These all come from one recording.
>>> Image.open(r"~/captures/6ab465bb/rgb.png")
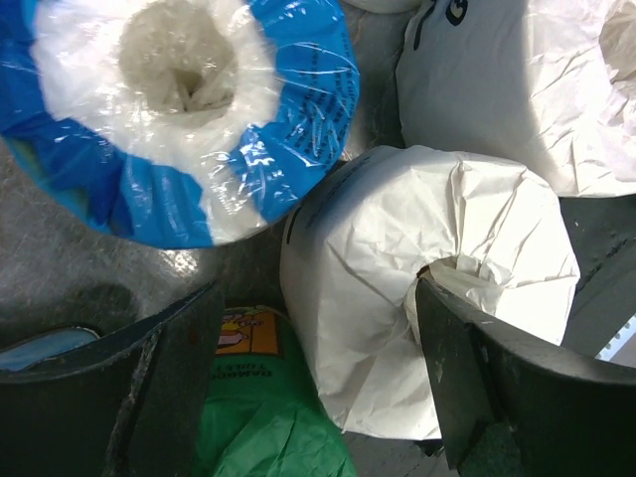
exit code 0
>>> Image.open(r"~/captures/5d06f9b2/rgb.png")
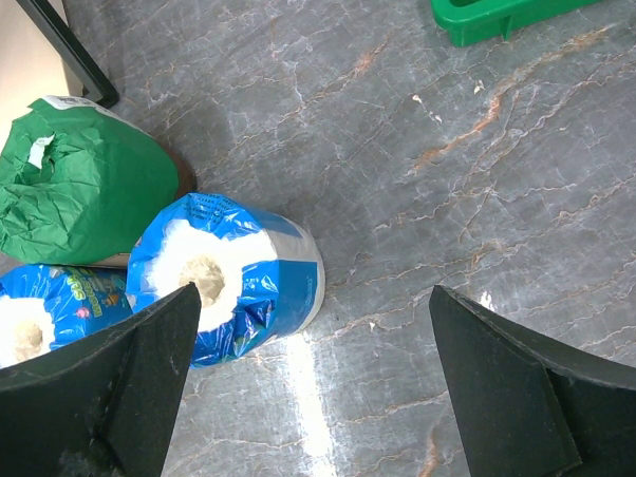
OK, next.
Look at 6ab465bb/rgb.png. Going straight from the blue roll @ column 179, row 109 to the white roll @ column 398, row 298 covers 91 mm.
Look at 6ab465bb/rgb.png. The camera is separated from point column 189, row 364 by 109 mm.
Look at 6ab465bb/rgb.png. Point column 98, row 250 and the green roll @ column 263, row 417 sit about 145 mm from each other.
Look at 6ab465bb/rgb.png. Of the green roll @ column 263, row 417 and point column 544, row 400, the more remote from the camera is the green roll @ column 263, row 417.
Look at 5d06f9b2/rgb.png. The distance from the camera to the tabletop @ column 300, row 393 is 343 mm.
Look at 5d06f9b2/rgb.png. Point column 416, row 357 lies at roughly 319 mm from the camera.
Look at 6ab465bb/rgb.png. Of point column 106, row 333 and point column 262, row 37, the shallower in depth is point column 262, row 37.
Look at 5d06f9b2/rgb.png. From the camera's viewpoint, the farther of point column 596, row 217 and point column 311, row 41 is point column 311, row 41.
